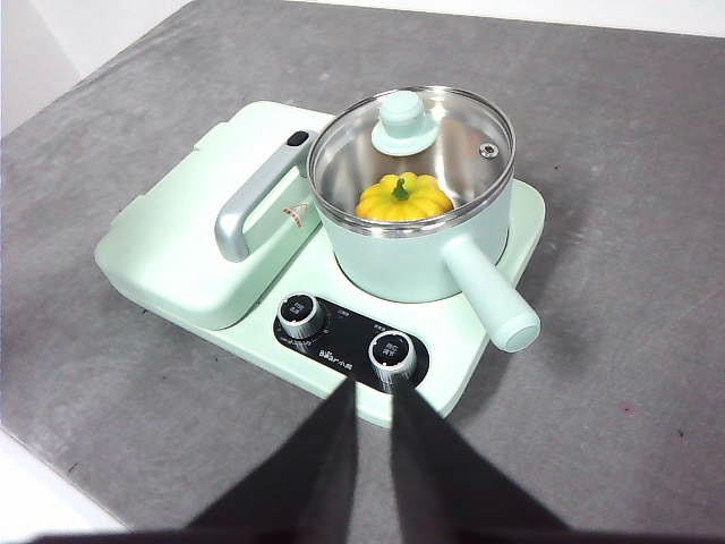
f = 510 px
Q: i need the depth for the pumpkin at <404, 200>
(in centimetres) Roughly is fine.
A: about 39 centimetres
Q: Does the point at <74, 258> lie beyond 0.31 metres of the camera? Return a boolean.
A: true
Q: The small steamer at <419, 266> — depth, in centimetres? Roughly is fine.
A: about 37 centimetres
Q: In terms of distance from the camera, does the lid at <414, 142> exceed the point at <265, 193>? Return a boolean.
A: false
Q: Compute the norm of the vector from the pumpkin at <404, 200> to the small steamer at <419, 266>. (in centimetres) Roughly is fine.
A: about 6 centimetres
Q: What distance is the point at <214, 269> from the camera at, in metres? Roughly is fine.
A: about 0.42 metres
